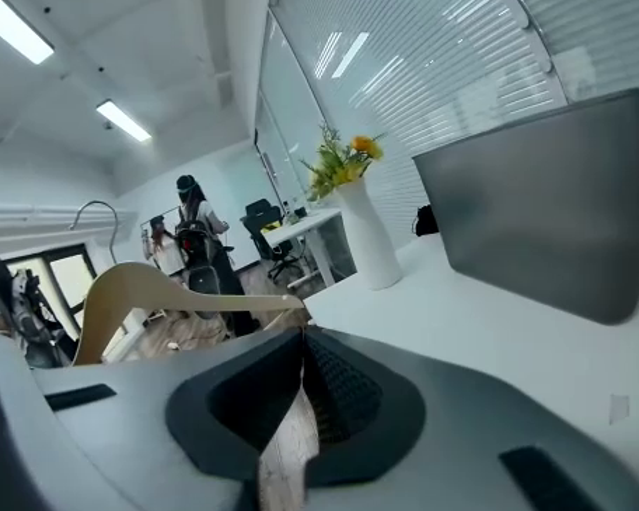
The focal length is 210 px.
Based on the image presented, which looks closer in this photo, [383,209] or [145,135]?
[383,209]

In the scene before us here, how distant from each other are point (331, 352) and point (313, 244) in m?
1.481

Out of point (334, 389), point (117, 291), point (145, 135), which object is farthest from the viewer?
point (145, 135)

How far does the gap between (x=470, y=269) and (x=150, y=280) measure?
465 mm

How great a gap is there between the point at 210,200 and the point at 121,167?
199.1 cm

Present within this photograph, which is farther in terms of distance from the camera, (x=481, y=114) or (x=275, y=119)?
(x=275, y=119)

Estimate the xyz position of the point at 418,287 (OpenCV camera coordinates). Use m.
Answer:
(0.196, 0.067, 0.408)

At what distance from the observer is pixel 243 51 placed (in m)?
1.637

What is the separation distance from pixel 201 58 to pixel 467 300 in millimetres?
3736

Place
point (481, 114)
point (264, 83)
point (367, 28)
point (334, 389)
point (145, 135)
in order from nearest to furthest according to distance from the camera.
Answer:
point (334, 389), point (481, 114), point (367, 28), point (264, 83), point (145, 135)

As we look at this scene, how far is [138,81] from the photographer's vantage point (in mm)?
1682

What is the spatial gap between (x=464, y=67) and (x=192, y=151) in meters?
4.365

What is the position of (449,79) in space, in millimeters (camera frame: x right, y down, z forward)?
(393, -496, 437)

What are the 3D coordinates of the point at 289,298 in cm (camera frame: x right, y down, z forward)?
(-4.6, 6.8, 32.8)

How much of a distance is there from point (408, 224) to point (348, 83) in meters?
0.752

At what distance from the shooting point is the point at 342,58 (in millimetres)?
728

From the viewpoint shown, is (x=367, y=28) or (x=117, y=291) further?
(x=367, y=28)

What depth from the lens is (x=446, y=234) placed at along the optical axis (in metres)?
0.363

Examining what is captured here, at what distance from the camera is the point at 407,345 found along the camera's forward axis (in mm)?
296

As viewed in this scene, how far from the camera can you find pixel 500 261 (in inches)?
10.56

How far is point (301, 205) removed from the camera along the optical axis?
8.711 feet

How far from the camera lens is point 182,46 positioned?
62.13 inches

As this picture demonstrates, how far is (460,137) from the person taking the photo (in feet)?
1.728
